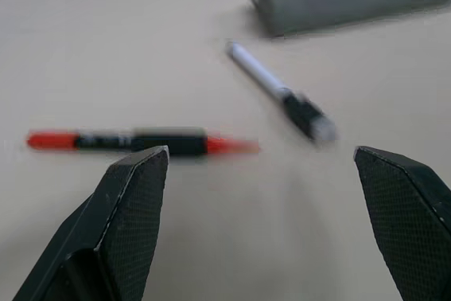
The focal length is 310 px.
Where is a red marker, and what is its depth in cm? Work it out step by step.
Pixel: (184, 143)
Opposite edges: (28, 143), (256, 143)
Span in the image = 256 - 28 = 228 px
Actual span ≈ 14.1 cm
Distance from the camera = focal length · actual span / span in the image = 310 · 14.1 / 228 = 19.2 cm
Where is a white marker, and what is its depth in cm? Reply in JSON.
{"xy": [305, 115], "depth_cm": 17.6}
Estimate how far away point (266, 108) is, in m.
0.198
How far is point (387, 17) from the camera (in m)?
0.252
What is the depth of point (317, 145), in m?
0.173
